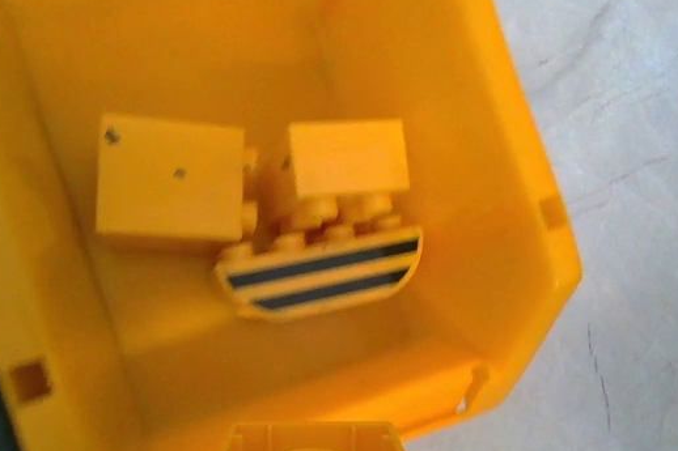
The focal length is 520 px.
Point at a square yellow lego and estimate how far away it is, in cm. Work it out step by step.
Location: (168, 174)
Endpoints: (99, 178), (243, 184)
Apparent size = √((243 − 99)² + (184 − 178)²) = 144 px
Real size ≈ 3.8 cm
Depth = focal length × real size / apparent size = 520 × 3.8 / 144 = 13.7 cm
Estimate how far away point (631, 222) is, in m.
0.218
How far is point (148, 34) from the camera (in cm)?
16.4
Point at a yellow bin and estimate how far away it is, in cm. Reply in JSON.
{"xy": [127, 370], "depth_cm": 16.2}
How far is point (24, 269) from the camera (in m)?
0.091
